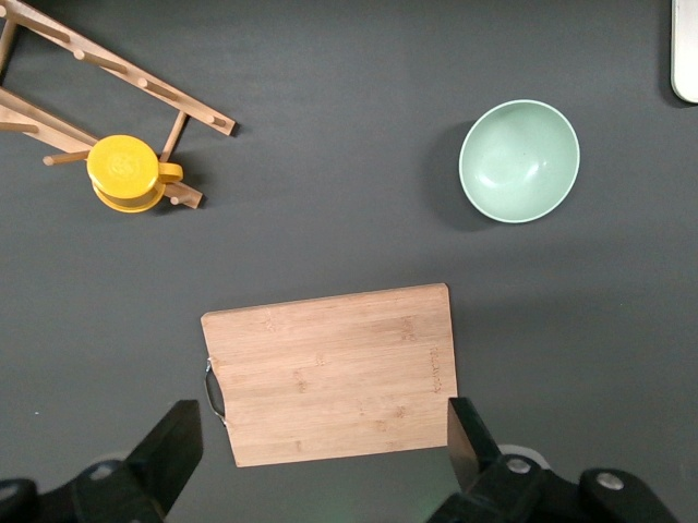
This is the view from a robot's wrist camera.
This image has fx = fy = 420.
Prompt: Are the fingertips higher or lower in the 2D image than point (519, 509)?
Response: higher

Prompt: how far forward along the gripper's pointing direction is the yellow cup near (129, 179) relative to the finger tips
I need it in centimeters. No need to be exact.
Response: 28 cm

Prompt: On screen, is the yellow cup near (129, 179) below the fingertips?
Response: no

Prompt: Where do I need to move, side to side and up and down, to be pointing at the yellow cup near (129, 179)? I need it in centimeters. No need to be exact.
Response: left by 22 cm / up by 13 cm

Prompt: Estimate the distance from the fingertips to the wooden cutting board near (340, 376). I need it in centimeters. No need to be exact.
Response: 43 cm

